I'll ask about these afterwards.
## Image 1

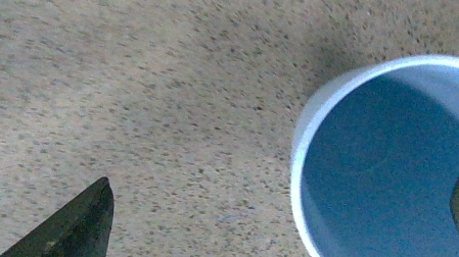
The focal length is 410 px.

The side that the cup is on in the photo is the right.
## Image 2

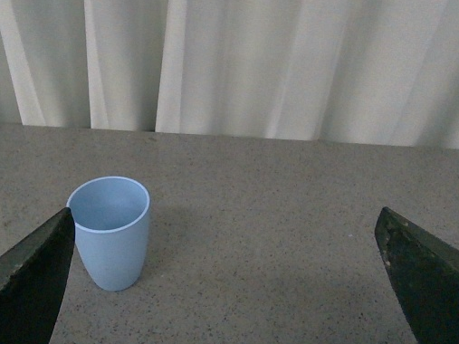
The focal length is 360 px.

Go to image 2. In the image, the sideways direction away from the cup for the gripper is right.
